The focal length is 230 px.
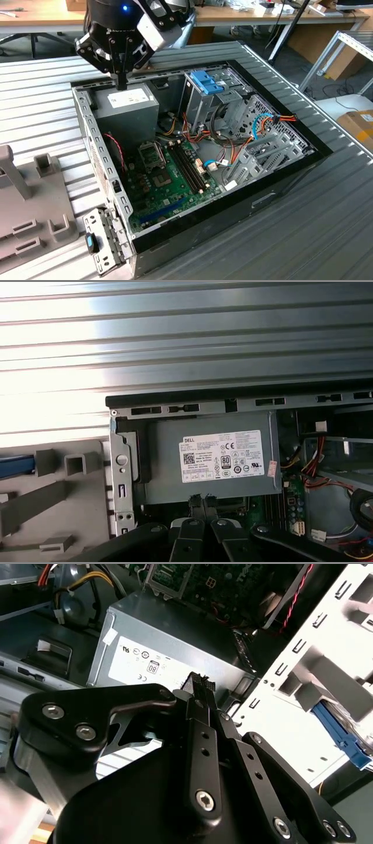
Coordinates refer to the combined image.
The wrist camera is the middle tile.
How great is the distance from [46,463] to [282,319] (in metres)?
0.44

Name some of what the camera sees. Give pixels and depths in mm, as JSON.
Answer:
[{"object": "disk", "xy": [15, 464], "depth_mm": 292}, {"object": "grey fixture", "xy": [76, 516], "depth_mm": 364}]

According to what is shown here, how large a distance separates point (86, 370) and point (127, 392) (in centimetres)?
7.7

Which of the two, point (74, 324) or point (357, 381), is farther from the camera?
point (74, 324)

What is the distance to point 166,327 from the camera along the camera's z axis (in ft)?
1.24

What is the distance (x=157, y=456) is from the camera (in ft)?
0.70

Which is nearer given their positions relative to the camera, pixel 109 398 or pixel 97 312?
pixel 109 398

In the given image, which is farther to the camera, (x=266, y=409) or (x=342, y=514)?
(x=342, y=514)

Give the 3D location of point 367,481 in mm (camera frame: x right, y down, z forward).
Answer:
(204, 63, 256)

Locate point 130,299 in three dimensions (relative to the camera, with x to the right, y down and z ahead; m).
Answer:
(-0.091, -0.207, 0.377)

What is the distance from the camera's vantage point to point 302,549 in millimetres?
92

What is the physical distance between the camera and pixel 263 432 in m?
0.22

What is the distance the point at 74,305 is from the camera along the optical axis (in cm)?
37.5

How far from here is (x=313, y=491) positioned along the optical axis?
36.6 centimetres

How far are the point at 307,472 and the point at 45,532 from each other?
0.41m

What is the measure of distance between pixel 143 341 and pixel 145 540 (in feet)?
1.11

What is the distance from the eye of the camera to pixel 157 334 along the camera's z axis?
376 mm

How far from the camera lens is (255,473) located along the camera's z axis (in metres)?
0.22
